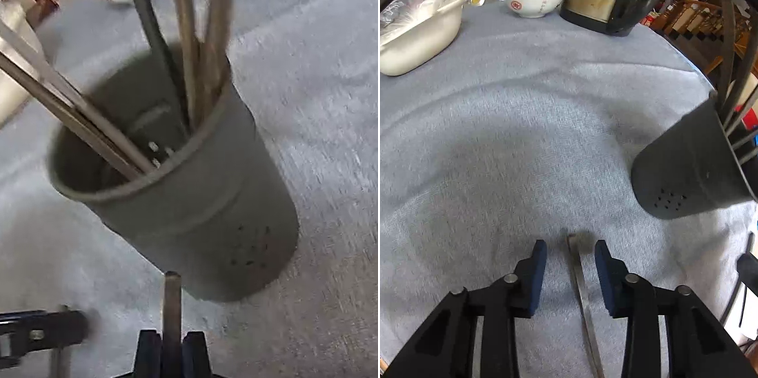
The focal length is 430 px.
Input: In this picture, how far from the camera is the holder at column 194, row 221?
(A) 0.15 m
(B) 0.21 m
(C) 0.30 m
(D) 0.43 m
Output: (A) 0.15 m
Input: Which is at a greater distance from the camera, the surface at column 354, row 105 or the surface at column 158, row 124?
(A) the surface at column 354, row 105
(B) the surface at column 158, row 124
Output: (A) the surface at column 354, row 105
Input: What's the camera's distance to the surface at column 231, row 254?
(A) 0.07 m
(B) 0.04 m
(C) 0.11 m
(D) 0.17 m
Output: (D) 0.17 m
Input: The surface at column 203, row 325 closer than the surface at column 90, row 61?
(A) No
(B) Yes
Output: (B) Yes
